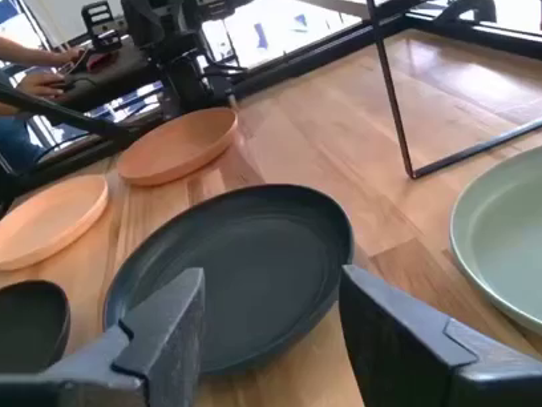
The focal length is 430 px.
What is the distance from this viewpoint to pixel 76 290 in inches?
16.17

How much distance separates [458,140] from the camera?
0.414 meters

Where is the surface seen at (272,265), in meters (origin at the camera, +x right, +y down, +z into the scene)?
(0.001, 0.048, 0.339)

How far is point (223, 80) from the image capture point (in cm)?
73.4

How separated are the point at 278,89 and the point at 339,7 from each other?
0.326 meters

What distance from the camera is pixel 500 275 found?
0.902 feet

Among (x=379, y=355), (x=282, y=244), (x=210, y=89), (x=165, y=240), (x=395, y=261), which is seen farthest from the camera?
(x=210, y=89)

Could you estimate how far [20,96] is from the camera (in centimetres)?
65.8

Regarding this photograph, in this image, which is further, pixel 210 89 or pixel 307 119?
pixel 210 89

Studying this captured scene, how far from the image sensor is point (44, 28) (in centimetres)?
270.9

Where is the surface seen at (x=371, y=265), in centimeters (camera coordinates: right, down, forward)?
(7.1, 4.5, 31.8)

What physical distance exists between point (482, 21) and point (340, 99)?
0.222m

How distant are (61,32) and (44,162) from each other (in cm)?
244.8

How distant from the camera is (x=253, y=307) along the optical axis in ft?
1.015

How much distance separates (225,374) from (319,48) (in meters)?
0.615

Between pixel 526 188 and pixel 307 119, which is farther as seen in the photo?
pixel 307 119

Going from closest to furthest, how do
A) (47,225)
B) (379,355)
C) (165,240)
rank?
(379,355) → (165,240) → (47,225)

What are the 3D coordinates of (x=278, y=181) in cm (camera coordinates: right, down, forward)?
(0.7, -2.3, 46.1)

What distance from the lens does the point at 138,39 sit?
51.1 centimetres

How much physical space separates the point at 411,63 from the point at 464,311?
0.433 m

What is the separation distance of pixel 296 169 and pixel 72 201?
351 millimetres

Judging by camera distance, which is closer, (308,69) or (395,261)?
(395,261)

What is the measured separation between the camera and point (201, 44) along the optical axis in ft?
2.233
